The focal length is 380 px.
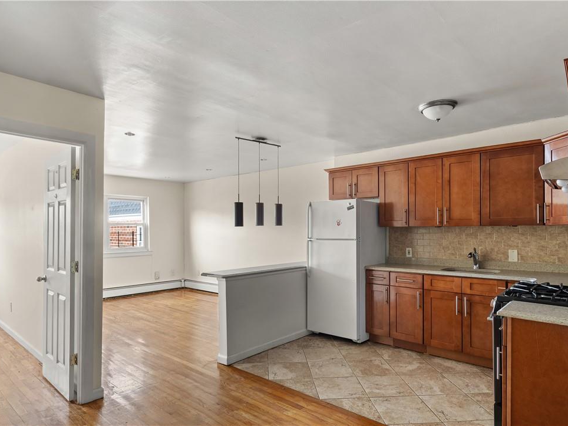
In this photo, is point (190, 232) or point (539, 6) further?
point (190, 232)

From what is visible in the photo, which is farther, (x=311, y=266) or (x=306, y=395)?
(x=311, y=266)

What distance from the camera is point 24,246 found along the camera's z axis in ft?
13.9

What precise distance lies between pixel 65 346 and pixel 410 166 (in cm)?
386

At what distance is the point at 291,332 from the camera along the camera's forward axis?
446cm

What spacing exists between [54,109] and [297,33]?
190cm

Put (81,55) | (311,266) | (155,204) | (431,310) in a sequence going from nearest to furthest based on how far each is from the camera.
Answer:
(81,55) < (431,310) < (311,266) < (155,204)

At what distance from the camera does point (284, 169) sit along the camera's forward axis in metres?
6.49

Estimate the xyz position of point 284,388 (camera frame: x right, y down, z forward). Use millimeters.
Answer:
(2, 1474, 3154)

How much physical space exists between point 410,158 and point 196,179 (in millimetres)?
4918

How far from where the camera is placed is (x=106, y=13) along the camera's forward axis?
1.83 metres

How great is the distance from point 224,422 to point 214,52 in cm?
245

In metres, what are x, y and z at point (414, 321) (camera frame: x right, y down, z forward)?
(1.40, 1.17, 4.04)

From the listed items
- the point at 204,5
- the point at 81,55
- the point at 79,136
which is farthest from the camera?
the point at 79,136

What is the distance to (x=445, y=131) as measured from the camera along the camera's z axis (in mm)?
4145

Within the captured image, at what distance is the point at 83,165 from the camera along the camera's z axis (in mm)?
2910

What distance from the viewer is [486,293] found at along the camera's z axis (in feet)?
11.6

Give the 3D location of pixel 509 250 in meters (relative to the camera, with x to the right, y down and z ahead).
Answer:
(2.36, 0.39, 3.92)

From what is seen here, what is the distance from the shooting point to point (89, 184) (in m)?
2.93

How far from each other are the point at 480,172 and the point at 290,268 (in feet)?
7.55

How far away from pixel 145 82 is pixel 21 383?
2783mm

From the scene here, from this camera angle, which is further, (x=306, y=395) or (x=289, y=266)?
(x=289, y=266)

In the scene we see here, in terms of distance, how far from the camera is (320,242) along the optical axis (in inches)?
182
